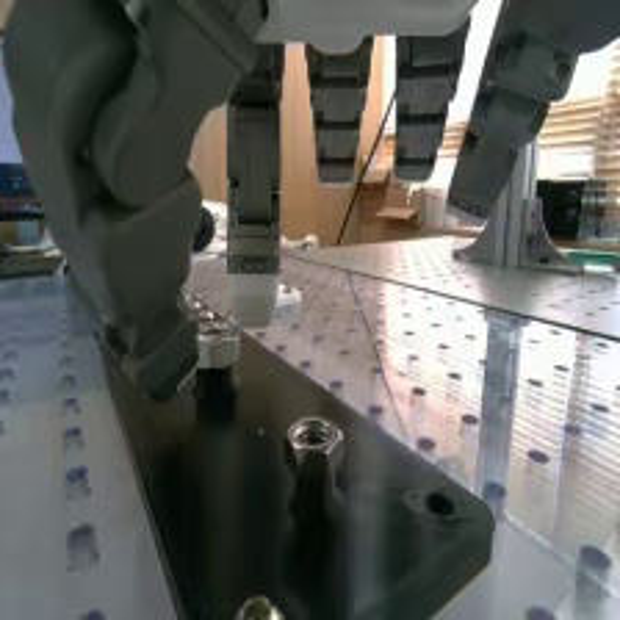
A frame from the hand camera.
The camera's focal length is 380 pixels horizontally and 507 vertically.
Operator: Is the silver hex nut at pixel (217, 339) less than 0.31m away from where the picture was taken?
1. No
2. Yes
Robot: 2
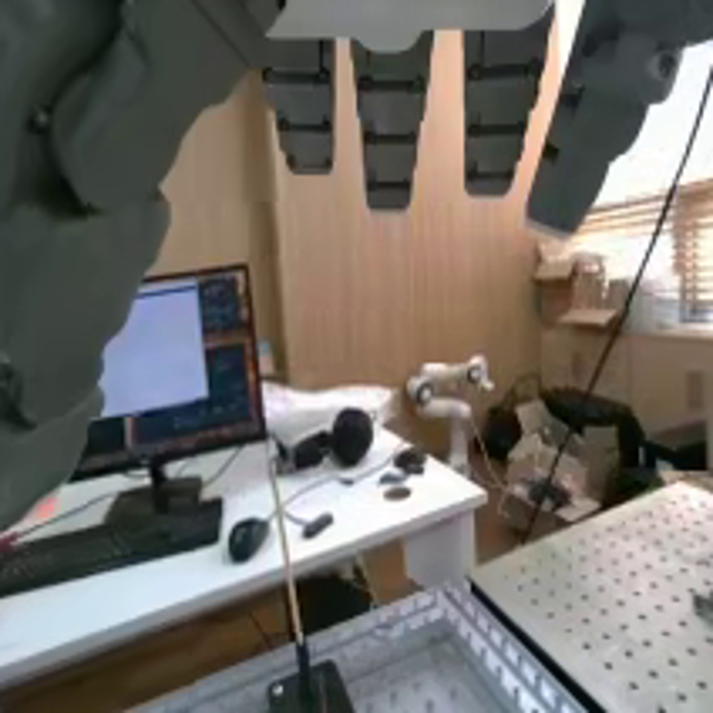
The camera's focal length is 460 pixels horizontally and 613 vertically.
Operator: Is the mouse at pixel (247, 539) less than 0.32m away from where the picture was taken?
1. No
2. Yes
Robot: 1
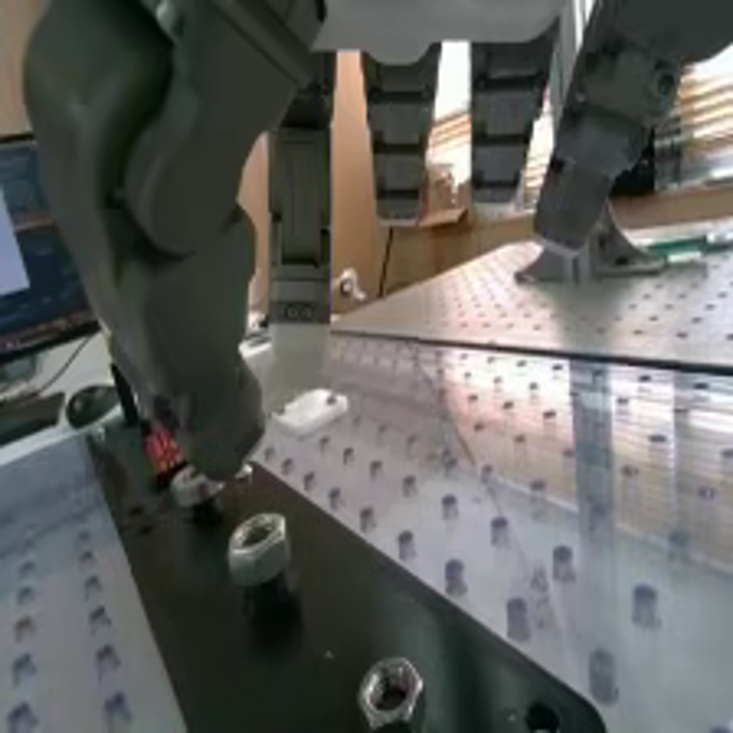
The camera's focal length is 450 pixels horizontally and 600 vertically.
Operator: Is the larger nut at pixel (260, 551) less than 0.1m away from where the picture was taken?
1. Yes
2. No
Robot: 2
